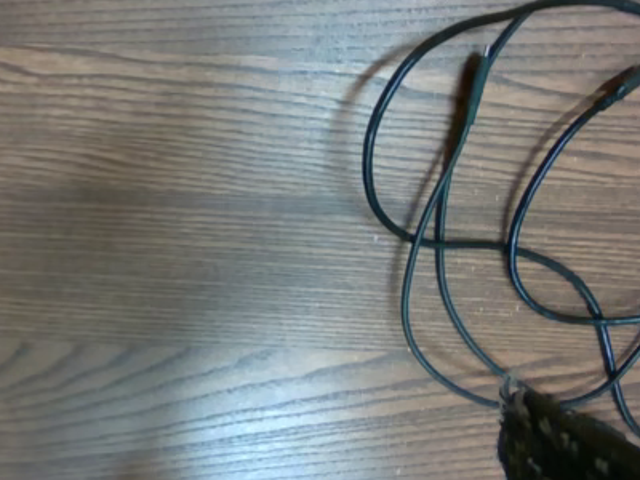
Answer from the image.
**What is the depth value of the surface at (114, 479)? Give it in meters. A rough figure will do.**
Roughly 0.31 m from the viewpoint.

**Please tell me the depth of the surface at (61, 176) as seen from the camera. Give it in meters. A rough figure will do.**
The surface at (61, 176) sits about 0.27 m away.

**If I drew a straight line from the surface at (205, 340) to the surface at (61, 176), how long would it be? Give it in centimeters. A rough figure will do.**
About 12 cm, straight-line.

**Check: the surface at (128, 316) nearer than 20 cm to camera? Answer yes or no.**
no

